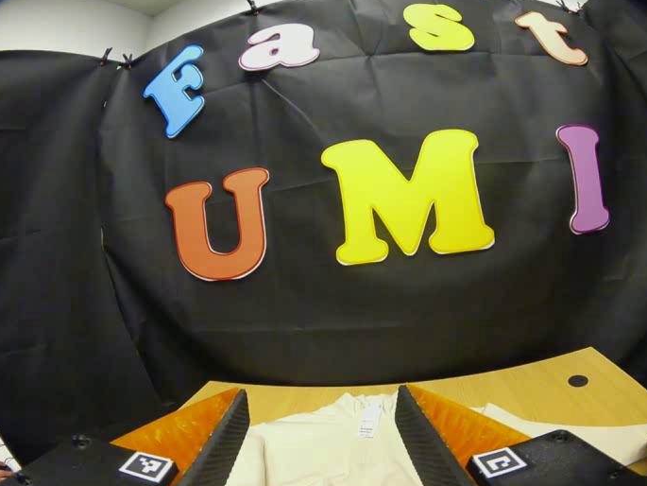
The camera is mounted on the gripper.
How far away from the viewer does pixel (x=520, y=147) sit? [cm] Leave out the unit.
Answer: 54.6
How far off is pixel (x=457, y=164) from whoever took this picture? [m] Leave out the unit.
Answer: 0.577
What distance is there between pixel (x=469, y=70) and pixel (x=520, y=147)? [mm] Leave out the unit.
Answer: 251
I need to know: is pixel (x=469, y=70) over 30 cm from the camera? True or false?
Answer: True.
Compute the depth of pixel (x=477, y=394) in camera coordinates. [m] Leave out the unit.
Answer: 0.523
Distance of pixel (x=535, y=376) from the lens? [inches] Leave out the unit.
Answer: 20.3
